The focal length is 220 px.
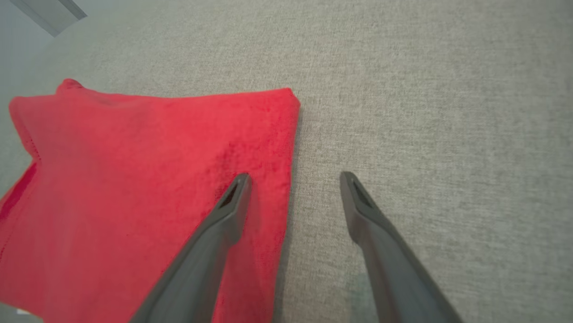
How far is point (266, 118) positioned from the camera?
0.122 m

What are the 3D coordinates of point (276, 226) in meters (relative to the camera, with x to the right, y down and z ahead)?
(-0.005, 0.032, 0.108)

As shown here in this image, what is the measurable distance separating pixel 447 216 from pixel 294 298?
0.259ft

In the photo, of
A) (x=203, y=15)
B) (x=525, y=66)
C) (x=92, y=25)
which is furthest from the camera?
(x=92, y=25)

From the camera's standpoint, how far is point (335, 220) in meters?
0.110

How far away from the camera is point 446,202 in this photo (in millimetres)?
100

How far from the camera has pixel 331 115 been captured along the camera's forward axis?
135mm

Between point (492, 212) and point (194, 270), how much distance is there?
0.121 metres

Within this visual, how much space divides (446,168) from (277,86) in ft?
0.369

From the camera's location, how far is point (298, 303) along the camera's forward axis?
101 mm

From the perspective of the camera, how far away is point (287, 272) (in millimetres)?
107

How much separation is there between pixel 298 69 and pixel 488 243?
142 millimetres

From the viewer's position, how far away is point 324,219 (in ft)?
0.367

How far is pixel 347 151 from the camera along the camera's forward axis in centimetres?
12.3

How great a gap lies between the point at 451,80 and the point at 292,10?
14.2 centimetres

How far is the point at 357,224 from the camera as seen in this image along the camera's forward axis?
84 millimetres

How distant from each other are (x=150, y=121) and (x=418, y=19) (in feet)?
0.628

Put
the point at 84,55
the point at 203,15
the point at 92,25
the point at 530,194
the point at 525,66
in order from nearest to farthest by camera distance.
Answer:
the point at 530,194
the point at 525,66
the point at 203,15
the point at 84,55
the point at 92,25

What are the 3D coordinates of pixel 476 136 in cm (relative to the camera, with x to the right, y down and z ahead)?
(9.5, -1.2, 10.8)

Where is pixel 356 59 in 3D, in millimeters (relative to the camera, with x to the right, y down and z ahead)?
(47, -68, 148)

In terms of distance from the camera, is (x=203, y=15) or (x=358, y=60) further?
(x=203, y=15)

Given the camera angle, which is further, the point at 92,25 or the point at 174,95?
the point at 92,25

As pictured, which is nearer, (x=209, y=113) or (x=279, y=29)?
(x=209, y=113)
